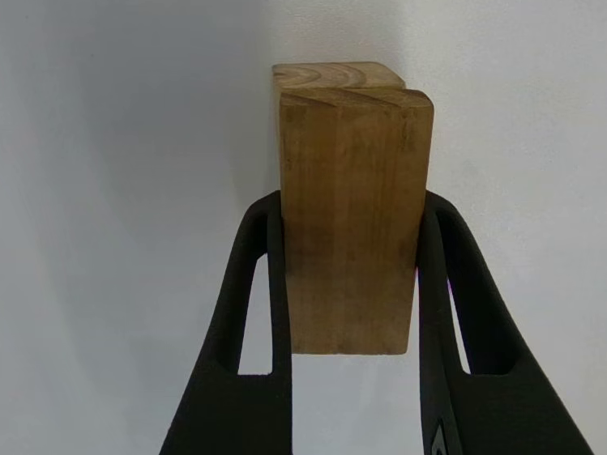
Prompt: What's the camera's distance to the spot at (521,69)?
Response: About 174 millimeters from the camera.

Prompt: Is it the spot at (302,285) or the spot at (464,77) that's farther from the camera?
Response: The spot at (464,77) sits farther back.

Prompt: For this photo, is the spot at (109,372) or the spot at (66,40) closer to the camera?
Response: The spot at (66,40), by the look of it.

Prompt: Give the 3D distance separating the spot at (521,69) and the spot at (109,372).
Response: Estimated: 186 millimeters.

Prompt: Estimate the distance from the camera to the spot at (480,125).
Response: Roughly 181 millimeters.

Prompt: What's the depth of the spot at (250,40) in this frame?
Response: I'd estimate 158 millimeters.

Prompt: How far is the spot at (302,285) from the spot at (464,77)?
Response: Roughly 89 millimeters.

